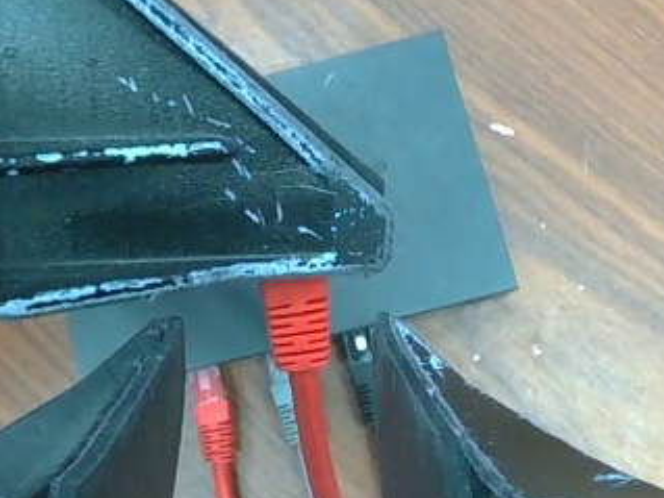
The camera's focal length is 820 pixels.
> What's the straight distance from point (x=498, y=188) over to point (x=442, y=317) in inches? Number only.
2.1
> the depth at point (x=442, y=317) in inches? Number only.
12.3
> Tell me how far it is between point (x=644, y=57) and point (x=542, y=53). Report lengths in inches. Number only.
1.5
> Find the distance between point (x=34, y=21) and the camera. Report lengths in inches. Number only.
4.7
> what depth is point (x=542, y=53) at
Report lengths in inches. Number only.
12.9
> Find out if point (x=498, y=188) is farther than 20 inches from the camera
no
> Estimate how far from the lens point (x=648, y=321) is. Report lengths in inches. Number only.
12.1
